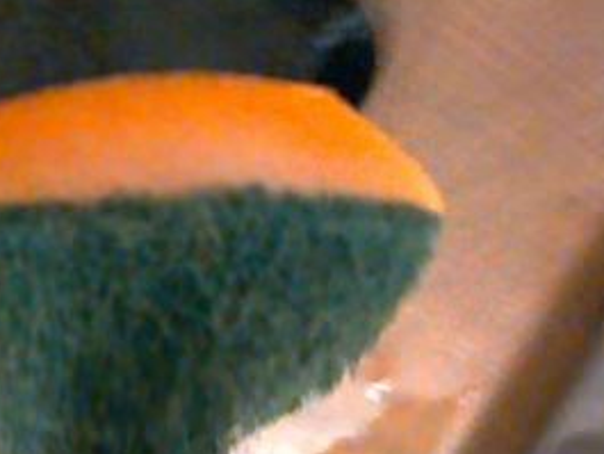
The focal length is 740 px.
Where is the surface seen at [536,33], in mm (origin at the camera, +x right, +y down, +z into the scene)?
(91, -77, 314)

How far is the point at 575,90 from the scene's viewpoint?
324 mm

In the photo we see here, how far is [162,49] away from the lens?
0.263 meters

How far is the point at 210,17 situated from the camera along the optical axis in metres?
0.267

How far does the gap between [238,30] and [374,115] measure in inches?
2.51

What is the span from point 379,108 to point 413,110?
1.4cm

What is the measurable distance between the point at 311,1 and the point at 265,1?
1.7cm

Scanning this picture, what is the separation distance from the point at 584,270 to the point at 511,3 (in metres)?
0.115

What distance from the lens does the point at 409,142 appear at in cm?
30.5

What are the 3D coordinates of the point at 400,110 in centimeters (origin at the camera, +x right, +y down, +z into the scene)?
(3.7, -4.6, 30.1)

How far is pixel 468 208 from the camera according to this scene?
31.8 centimetres

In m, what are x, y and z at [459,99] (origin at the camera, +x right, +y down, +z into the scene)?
(0.060, -0.051, 0.309)

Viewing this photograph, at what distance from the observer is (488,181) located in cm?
31.9

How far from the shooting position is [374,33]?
0.960ft

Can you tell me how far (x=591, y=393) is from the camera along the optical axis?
1.152 ft

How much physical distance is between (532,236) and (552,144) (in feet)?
0.125

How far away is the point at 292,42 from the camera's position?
0.278 m
